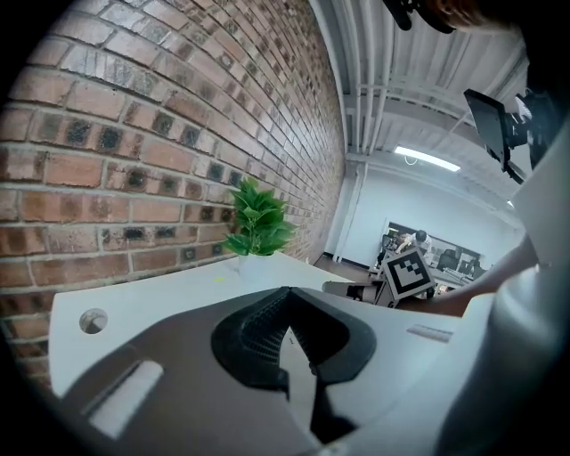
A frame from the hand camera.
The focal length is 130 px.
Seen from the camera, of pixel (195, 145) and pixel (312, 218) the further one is pixel (312, 218).
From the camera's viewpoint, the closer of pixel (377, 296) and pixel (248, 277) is pixel (377, 296).
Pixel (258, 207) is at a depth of 36.4 cm.
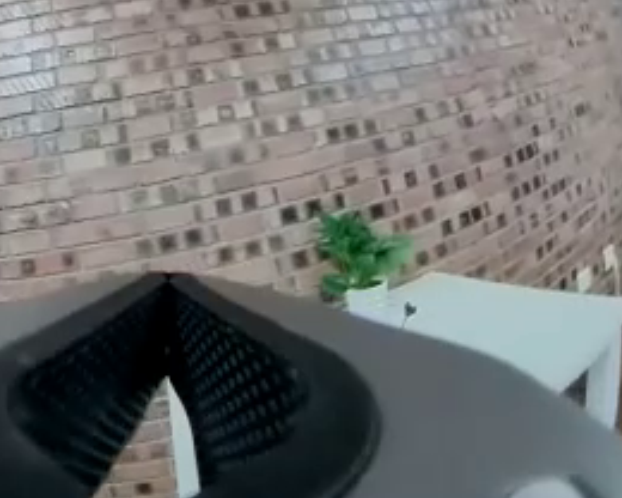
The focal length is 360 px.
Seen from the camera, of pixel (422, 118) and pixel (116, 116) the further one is pixel (422, 118).
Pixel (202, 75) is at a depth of 85.4 cm.
